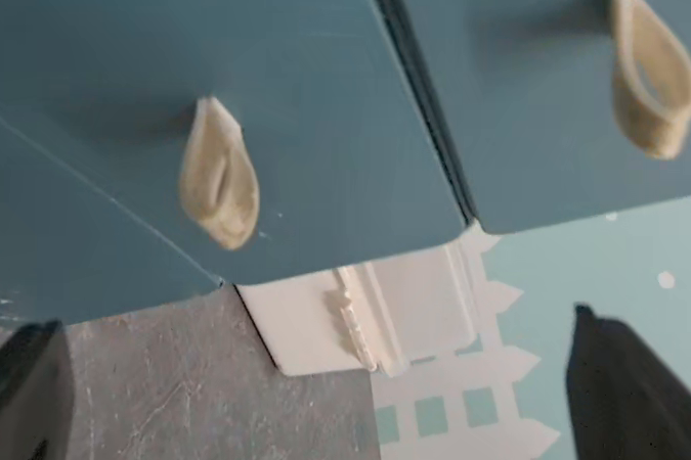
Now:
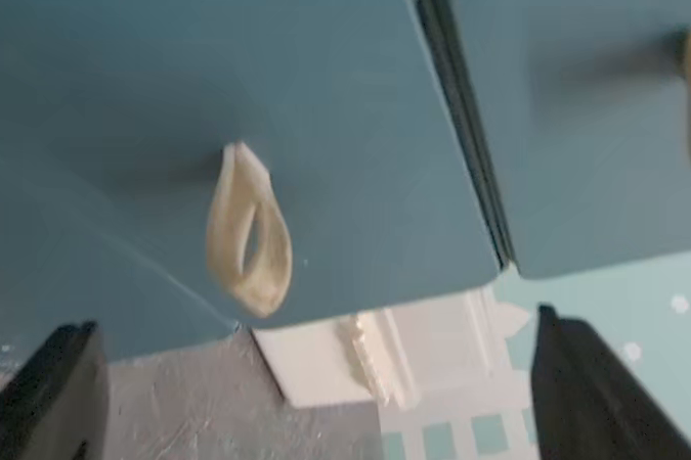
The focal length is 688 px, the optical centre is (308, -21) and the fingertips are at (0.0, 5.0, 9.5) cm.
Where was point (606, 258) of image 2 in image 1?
[560, 212]
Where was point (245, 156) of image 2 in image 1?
[215, 108]
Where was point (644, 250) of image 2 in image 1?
[594, 204]
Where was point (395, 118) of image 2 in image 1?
[349, 73]
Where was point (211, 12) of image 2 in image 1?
out of view
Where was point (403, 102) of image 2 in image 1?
[356, 58]
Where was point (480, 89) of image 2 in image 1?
[426, 45]
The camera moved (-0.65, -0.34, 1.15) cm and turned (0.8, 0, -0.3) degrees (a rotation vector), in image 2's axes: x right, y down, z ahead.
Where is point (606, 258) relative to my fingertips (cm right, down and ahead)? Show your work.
Same point in image 1: (560, 212)
Lens distortion: small
Corrected for the turn = (560, 212) rotated by (-0.8, 0, 0.3) degrees = (560, 224)
Disparity in x = 560 − 606 = -46 px
Pixels from centre = 560 − 308 = 252 px
Depth = (focal length × move right − pixels from centre × move ahead) / disparity = (688 × (-0.65) − 252 × 1.15) / (-46) = (-447.2 − 289.8) / (-46) = -737 / (-46) = 16.0 cm
Right of the camera ≈ 6.9 cm
Down from the camera ≈ 6.1 cm
Offset = (right, down, depth) − fingertips = (6.9, 6.1, 16.0) − (0.0, 5.0, 9.5) = (6.9, 1.1, 6.5) cm
Between the fingers? no
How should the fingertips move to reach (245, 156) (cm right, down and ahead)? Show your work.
Same point in image 1: (215, 108)
Lens distortion: small, but non-square pixels can throw off triangulation
Depth by eye ≈ 11.1 cm
Right of the camera ≈ -1.0 cm
Down from the camera ≈ 2.7 cm
Offset = (right, down, depth) − fingertips = (-1.0, 2.7, 11.1) − (0.0, 5.0, 9.5) = (-1.0, -2.3, 1.6) cm
Between the fingers? no
